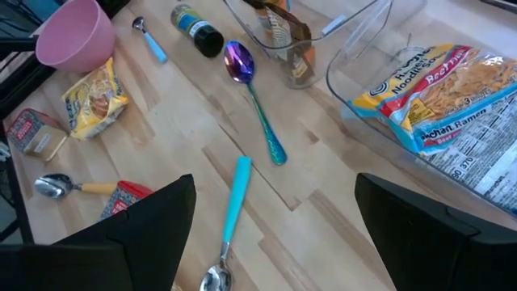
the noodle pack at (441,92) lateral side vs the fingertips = right
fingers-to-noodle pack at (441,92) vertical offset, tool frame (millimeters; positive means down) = -13
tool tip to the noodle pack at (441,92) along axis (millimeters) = 156
